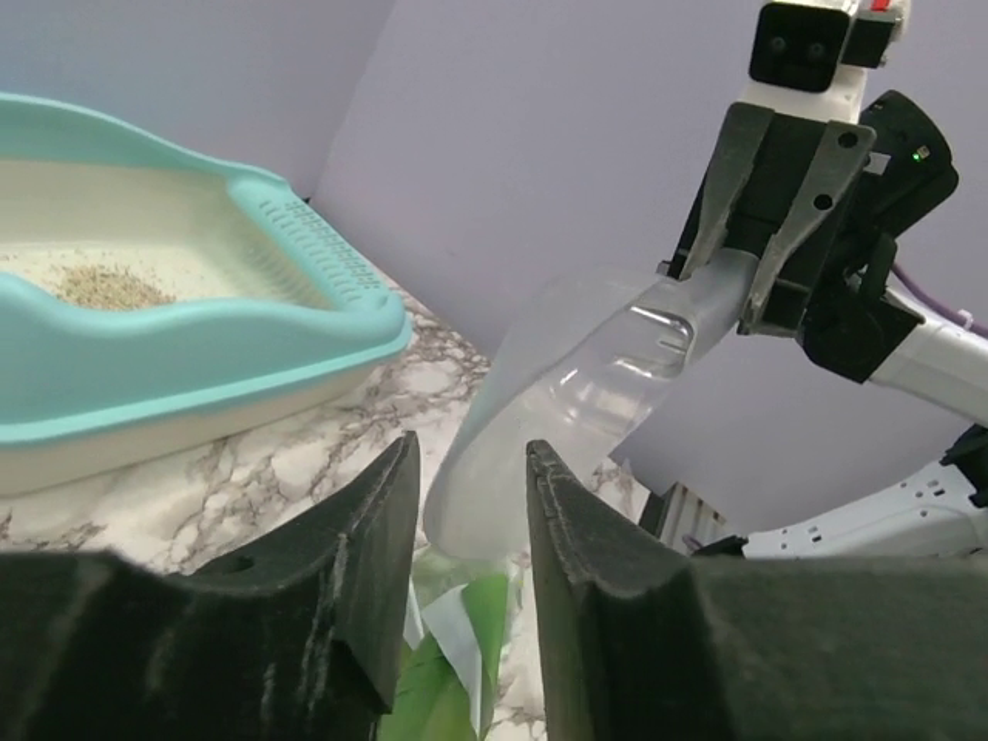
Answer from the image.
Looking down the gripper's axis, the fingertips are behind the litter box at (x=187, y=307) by 22.3 cm.
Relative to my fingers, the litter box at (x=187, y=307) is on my left.
